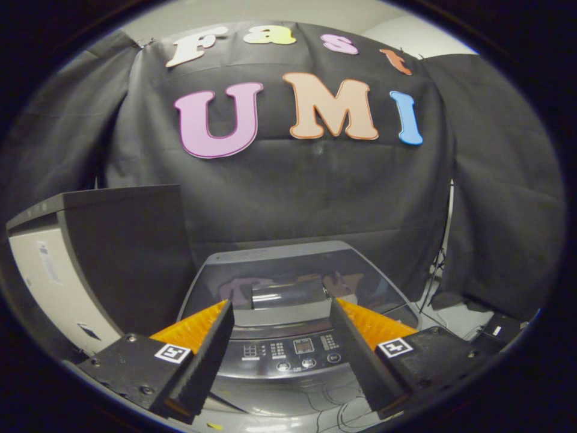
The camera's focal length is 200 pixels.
Query: What distance is the surface at x=339, y=135 from the camera at, in cm?
Result: 41.3 centimeters
Query: Quick one: depth of the surface at x=280, y=134, in cm?
Result: 39.9 centimeters
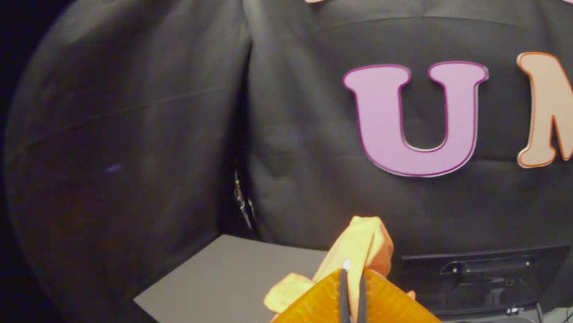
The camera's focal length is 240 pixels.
Query: What distance is the grey tabletop located at x=213, y=295 from the camera at, in cm?
Result: 40.9 centimeters
Query: Quick one: depth of the dark raised panel located at x=487, y=277, in cm?
Result: 25.6 centimeters
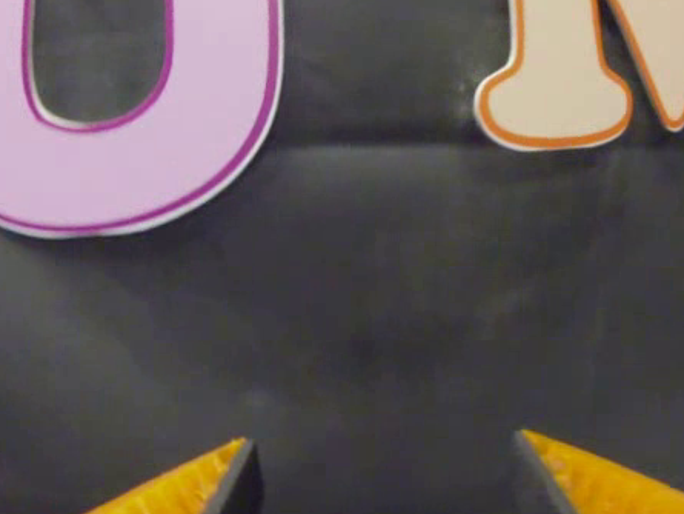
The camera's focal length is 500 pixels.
Query: What distance is the surface at x=660, y=354 from the camera at, in cm?
Result: 34.9 centimeters
Query: Quick one: depth of the surface at x=180, y=170, in cm?
Result: 29.0 centimeters
